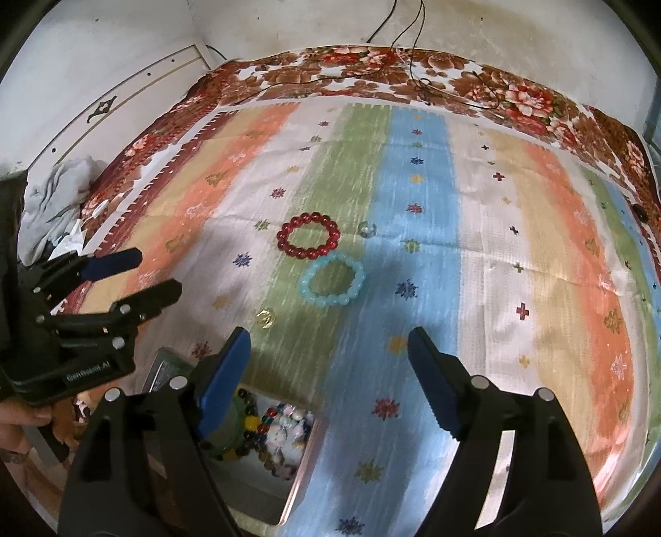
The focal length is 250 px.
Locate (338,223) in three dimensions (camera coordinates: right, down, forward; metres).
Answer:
(0.010, -0.054, 0.309)

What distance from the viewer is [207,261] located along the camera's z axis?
0.968 ft

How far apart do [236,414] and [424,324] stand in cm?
19.7

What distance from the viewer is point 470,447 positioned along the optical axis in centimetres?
4.5

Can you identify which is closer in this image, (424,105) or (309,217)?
(309,217)

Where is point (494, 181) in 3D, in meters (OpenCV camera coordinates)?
(0.264, -0.140, 0.330)

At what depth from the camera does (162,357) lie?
168 millimetres

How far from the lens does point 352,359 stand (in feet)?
0.721

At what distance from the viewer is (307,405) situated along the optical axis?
20.2 centimetres

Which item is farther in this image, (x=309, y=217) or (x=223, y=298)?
(x=309, y=217)

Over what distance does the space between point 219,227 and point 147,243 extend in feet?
0.462

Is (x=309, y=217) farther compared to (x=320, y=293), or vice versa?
(x=309, y=217)

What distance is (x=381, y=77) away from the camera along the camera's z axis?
1.981 ft

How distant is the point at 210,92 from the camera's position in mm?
698

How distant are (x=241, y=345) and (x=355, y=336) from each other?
147mm

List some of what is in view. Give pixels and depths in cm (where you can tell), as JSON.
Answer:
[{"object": "light blue bead bracelet", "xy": [332, 279]}, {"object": "yellow ring", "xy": [265, 318]}, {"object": "striped cloth", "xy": [496, 255], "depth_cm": 26.1}, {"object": "clear ring", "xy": [367, 228]}, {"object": "red bead bracelet", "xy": [307, 234]}, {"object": "tray", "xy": [301, 470], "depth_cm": 15.2}]

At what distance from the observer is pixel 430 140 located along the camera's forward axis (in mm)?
406

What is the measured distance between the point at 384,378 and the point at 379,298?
0.082m
